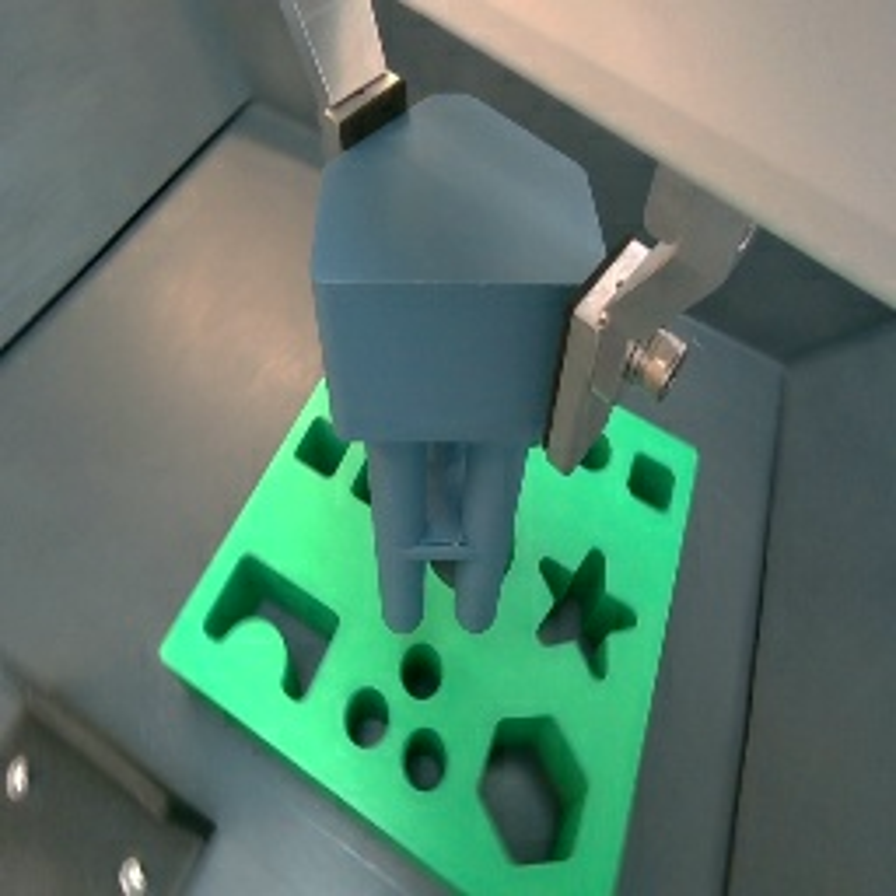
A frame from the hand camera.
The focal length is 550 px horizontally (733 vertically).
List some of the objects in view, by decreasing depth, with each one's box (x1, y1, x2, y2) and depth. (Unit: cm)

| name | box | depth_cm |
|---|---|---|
| green shape sorting board | [161, 388, 696, 896] | 30.6 |
| black metal bracket | [0, 682, 214, 896] | 27.7 |

